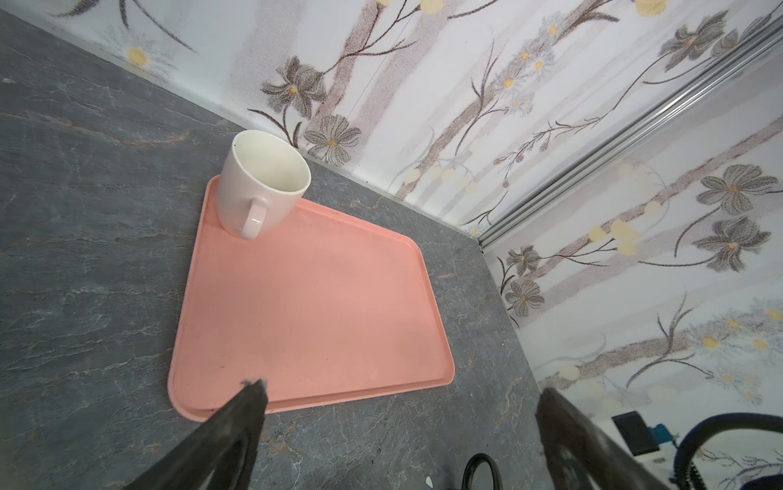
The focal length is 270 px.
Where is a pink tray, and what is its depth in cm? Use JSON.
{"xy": [311, 308], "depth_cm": 34.5}
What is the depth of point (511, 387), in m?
0.570
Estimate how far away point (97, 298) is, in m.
0.223
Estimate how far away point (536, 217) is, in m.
0.836
